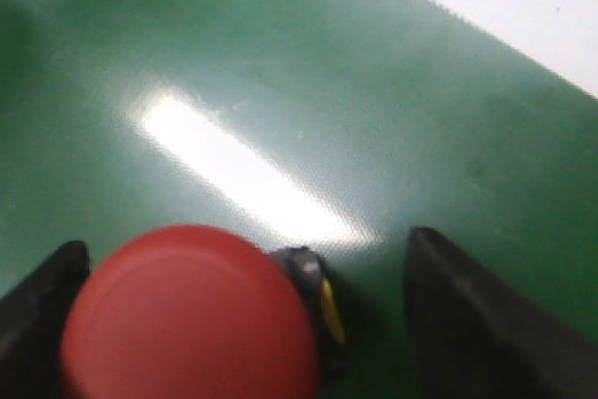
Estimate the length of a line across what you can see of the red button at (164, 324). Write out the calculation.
Real size ≈ 3.6 cm
Edges: (67, 324), (310, 324)
Apparent size = 310 − 67 = 243 px
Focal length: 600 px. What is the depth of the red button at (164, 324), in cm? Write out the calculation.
Distance = focal length × real size ÷ apparent size = 600 × 3.6 ÷ 243 = 8.9 cm
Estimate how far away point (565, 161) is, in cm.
15.3
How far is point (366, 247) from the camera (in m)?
0.16
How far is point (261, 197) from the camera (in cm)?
16.5
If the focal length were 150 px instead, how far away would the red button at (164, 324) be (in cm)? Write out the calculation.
Distance = focal length × real size ÷ apparent size = 150 × 3.6 ÷ 243 = 2.2 cm
